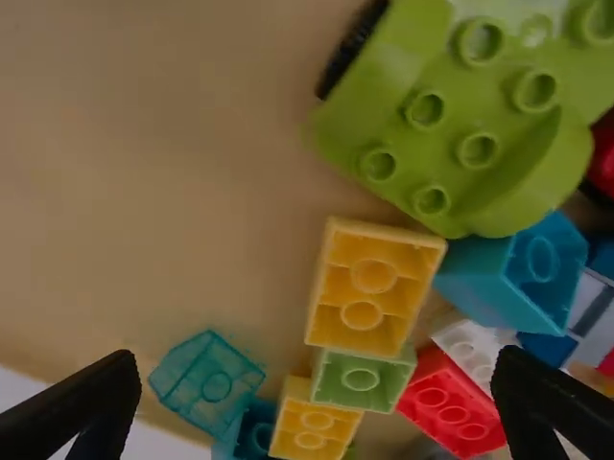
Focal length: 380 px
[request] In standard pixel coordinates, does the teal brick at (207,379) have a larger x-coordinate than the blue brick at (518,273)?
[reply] no
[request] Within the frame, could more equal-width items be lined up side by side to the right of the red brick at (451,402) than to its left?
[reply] no
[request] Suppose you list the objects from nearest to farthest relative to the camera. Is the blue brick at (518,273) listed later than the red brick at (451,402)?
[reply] no
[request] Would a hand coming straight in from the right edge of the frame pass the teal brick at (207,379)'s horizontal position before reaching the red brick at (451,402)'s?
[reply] no
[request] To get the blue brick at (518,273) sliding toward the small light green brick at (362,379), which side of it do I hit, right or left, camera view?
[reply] right
